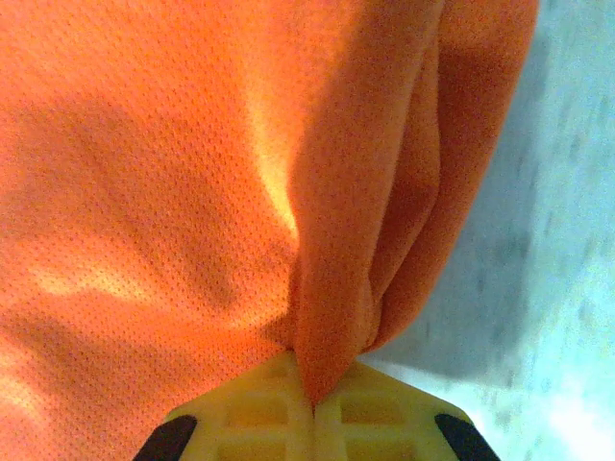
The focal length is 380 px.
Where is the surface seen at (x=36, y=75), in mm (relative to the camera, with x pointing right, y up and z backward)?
(-64, 37, -87)

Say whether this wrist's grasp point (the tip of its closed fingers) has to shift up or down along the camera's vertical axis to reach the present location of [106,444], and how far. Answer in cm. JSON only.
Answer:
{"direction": "down", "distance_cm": 2.0}

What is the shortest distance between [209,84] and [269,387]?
0.066 meters

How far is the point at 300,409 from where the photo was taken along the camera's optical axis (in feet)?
0.214

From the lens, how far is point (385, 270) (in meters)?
0.084

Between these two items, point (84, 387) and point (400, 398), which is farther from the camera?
point (84, 387)

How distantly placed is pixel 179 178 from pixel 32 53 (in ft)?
0.146

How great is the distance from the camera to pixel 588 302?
81 millimetres

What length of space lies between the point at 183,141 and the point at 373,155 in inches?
1.72

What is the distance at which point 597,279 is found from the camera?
3.12 inches

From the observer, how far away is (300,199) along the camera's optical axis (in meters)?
0.080

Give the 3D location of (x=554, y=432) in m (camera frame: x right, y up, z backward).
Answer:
(0.059, -0.047, -0.089)

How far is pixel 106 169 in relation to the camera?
89 mm

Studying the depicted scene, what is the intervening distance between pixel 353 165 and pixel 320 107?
0.013m

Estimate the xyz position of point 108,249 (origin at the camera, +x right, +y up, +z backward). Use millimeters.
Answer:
(-48, -4, -90)

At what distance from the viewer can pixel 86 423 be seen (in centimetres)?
9.6

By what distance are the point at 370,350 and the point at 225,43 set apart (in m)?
0.077

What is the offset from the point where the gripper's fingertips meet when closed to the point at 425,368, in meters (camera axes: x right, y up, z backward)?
(0.028, 0.000, -0.003)

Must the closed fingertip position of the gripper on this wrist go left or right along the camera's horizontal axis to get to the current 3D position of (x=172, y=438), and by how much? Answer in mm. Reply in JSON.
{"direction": "left", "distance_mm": 22}

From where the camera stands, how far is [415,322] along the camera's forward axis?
0.310 feet

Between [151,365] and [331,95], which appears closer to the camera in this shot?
[331,95]

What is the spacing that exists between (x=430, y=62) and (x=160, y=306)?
8.2cm

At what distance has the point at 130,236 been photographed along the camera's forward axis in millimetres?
89

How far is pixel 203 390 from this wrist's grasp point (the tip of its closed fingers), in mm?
29
